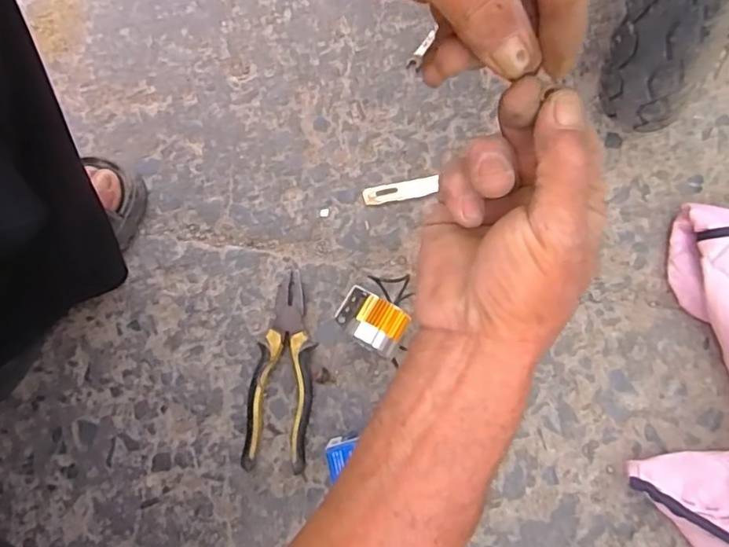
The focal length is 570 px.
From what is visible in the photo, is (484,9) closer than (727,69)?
Yes

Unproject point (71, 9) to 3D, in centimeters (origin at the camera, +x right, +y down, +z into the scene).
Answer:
(-34.0, -30.6, 66.6)

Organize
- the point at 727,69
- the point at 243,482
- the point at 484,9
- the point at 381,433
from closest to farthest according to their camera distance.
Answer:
the point at 484,9 < the point at 381,433 < the point at 243,482 < the point at 727,69

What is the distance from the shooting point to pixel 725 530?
19.98 inches

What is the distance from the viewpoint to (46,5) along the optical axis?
0.668 metres

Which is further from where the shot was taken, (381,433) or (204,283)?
(204,283)

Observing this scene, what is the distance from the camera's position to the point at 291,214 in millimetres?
609

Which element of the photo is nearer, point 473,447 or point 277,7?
point 473,447

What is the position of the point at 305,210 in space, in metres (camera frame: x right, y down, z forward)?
(-0.063, -0.067, 0.610)

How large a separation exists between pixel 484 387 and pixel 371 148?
417 mm

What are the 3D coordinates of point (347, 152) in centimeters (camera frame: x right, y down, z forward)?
(-1.8, -13.1, 62.3)

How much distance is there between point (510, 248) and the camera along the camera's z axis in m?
0.238

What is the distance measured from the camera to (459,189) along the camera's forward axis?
0.874 ft

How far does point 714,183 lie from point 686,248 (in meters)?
0.098

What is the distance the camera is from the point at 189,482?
0.557m

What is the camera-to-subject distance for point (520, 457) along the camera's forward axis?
55.7cm

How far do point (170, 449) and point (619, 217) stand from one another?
51.5cm

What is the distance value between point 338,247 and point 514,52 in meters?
0.392

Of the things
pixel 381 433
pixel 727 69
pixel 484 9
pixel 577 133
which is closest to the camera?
pixel 484 9

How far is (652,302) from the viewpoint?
0.587 m

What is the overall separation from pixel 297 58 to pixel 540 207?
0.486 metres

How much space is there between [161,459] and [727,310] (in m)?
0.560

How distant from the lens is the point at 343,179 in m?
0.617
